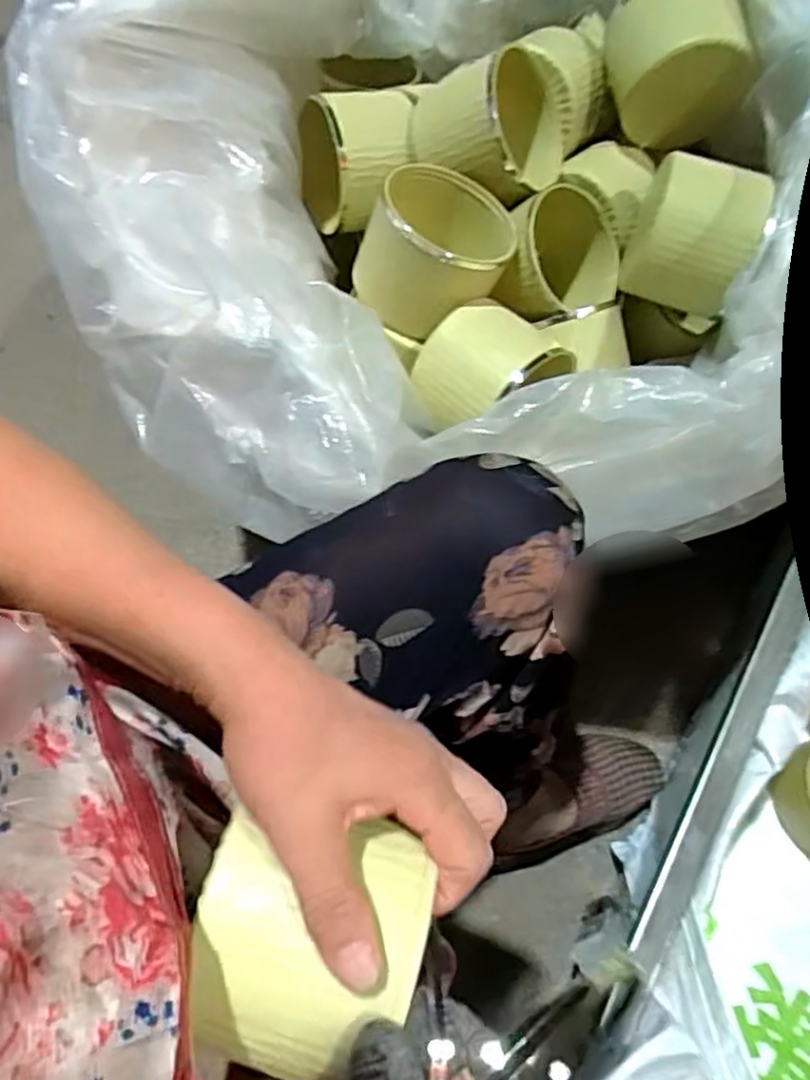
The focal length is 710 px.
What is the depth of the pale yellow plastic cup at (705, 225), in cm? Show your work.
Edges: (720, 162), (671, 310)
True size ~ 11.9 cm
Size in pixels = sqrt((720 - 671)**2 + (310 - 162)**2) = 156 px
Distance = focal length * true size / size in pixels = 710 * 11.9 / 156 = 54.2 cm
